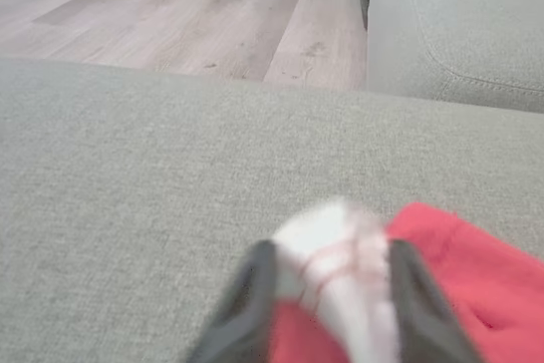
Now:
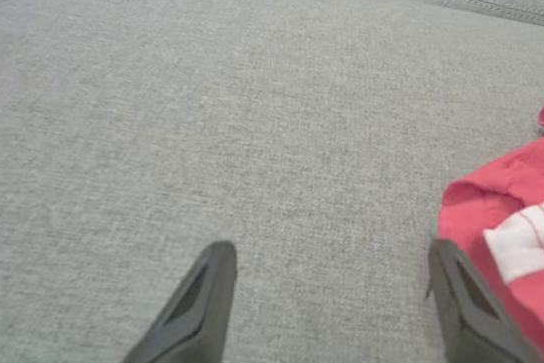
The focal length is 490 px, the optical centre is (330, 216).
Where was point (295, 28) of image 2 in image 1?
[284, 162]
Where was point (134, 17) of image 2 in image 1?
[108, 164]
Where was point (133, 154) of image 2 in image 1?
out of view
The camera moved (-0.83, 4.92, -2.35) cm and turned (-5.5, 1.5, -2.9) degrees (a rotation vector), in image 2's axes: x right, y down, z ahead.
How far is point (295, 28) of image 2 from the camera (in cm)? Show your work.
Same point in image 1: (284, 162)
Lens distortion: small
Without the rotation = (284, 162) rotated by (5.5, -1.5, 2.9) degrees = (274, 111)
Parallax in y = 111 - 28 = 83 px
Pixels from centre = 111 - 216 = -105 px
Depth = (focal length × move down - pixels from centre × move ahead) / parallax = (490 × 4.92 - (-105) × (-2.35)) / 83 = (2410.8 - 246.75) / 83 = 2164.05 / 83 = 26.1 cm
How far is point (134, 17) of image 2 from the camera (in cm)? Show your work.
Same point in image 1: (108, 164)
Lens distortion: small
Without the rotation = (108, 164) rotated by (5.5, -1.5, 2.9) degrees = (93, 103)
Parallax in y = 103 - 17 = 86 px
Pixels from centre = 103 - 216 = -113 px
Depth = (focal length × move down - pixels from centre × move ahead) / parallax = (490 × 4.92 - (-113) × (-2.35)) / 86 = (2410.8 - 265.55) / 86 = 2145.25 / 86 = 24.9 cm
